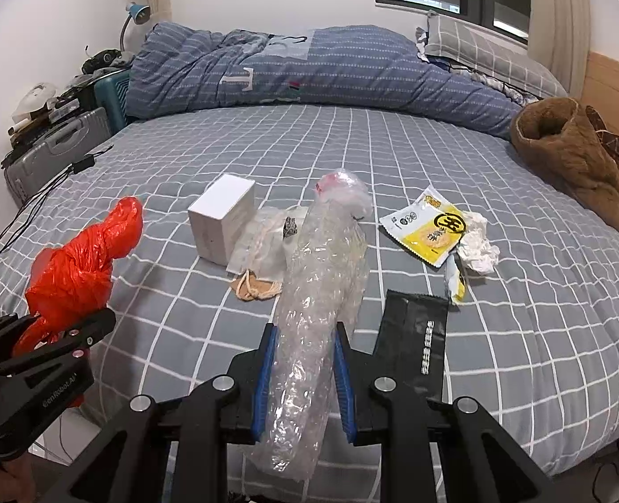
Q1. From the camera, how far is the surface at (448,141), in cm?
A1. The depth is 62.0 cm.

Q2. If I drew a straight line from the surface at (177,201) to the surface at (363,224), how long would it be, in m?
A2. Roughly 0.272 m in a straight line.

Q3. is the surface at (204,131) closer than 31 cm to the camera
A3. No

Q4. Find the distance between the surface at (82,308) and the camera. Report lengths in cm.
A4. The depth is 13.1 cm.

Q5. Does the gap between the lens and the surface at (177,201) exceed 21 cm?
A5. Yes

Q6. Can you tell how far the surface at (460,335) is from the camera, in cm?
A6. The camera is 20.4 cm from the surface at (460,335).

